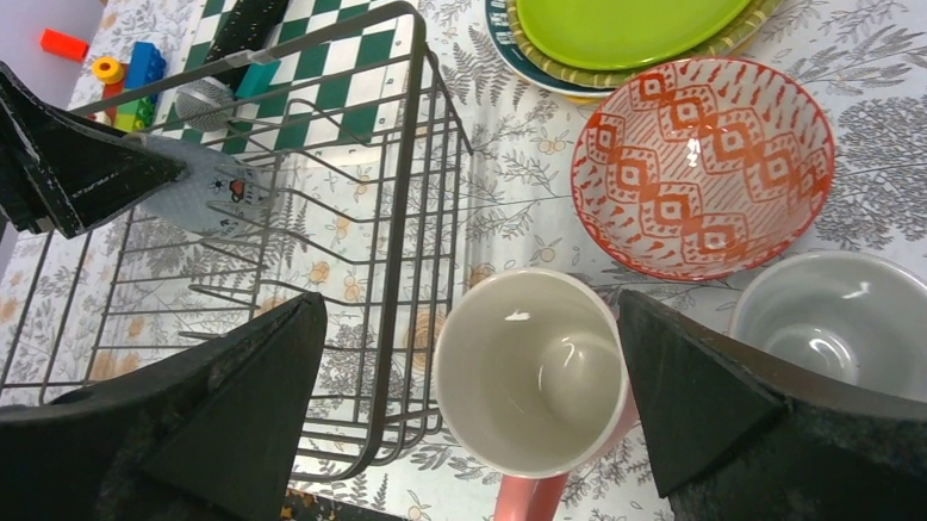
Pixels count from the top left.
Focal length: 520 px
(1) How do I get the lime-green plate at (621,7) to the location of the mug at (529,365)? Answer in camera directions: left/right, up/down, forward/back. Round it.
Solution: left: 0.06 metres / down: 0.21 metres / back: 0.02 metres
(2) Which way must the dish rack at (221,277) move to reach the mug, left or right?
Solution: right
(3) Would advancing the gripper 0.3 metres along its pointing direction carry the fingertips beyond the point level with the red-patterned bowl at (701,172)?
Solution: yes
